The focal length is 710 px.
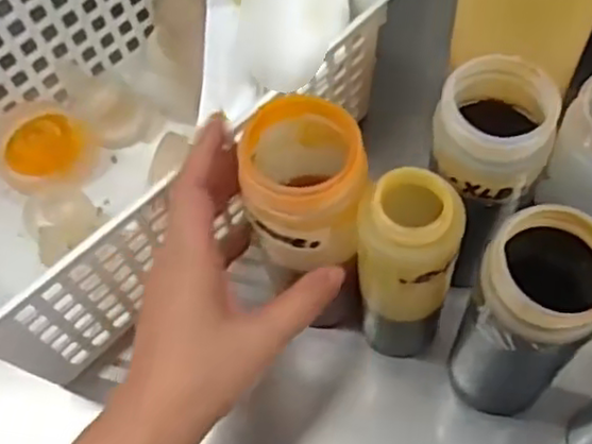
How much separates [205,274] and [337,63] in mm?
156

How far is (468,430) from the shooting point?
1.738ft

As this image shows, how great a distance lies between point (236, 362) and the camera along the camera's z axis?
12.16 inches

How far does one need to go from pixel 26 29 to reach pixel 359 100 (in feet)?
0.66

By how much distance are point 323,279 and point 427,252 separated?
55mm

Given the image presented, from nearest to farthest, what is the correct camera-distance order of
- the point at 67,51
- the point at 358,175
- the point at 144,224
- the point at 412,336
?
1. the point at 358,175
2. the point at 144,224
3. the point at 412,336
4. the point at 67,51

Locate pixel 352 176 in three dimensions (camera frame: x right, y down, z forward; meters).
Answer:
(0.026, -0.019, 0.313)

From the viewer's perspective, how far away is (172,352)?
0.31 meters

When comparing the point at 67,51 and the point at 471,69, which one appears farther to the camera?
the point at 67,51

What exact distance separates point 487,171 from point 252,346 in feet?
0.44

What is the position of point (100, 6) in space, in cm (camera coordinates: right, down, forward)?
(-11.8, -13.4, 48.3)

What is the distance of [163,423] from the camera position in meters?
0.30

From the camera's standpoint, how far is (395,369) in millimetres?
552

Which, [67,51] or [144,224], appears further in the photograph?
[67,51]

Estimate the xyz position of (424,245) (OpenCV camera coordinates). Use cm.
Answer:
(5.7, 1.1, 30.8)

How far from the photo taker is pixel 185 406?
0.30 meters

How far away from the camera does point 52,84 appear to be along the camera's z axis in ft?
1.63

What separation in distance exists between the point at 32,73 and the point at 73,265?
0.18 m

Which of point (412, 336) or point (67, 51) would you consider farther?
point (67, 51)

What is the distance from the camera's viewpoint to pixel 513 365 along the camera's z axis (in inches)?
15.31

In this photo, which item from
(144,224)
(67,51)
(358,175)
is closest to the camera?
(358,175)

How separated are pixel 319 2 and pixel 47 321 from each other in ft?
0.77

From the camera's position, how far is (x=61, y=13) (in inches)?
18.34
